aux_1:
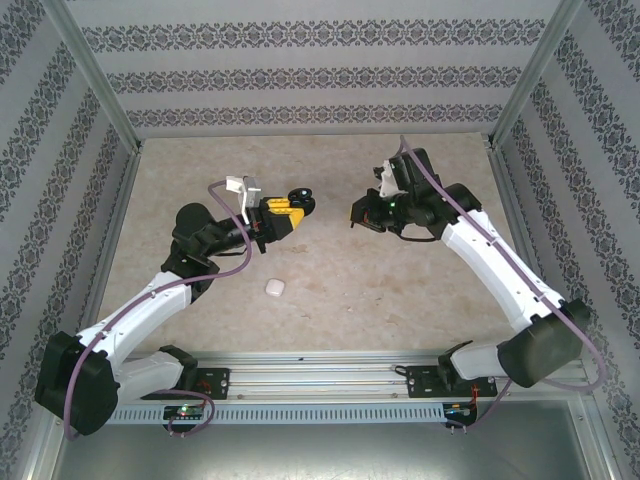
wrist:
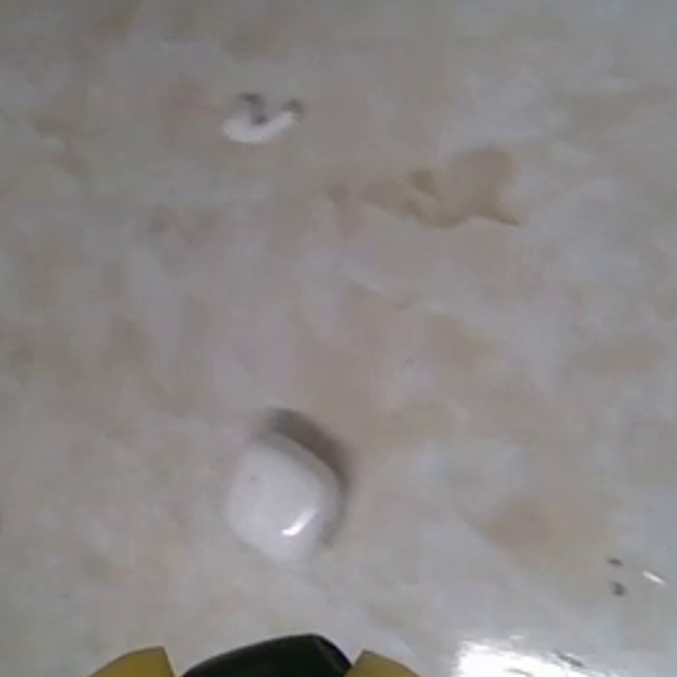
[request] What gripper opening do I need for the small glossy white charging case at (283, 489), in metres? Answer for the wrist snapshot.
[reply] 0.043 meters
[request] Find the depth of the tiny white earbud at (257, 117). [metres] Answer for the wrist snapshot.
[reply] 0.402 meters
